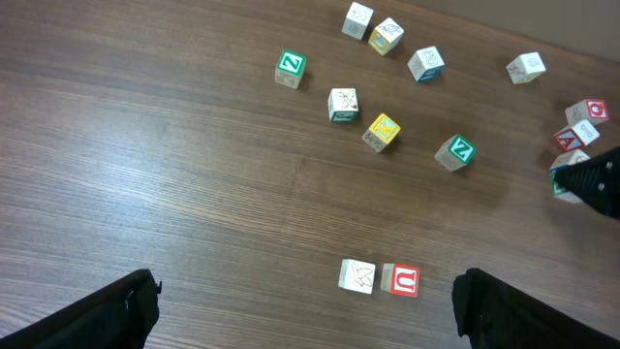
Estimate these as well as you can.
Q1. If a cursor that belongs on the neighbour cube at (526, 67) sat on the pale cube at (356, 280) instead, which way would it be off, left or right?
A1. left

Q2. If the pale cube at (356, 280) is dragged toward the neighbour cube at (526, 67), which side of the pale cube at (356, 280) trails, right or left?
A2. left

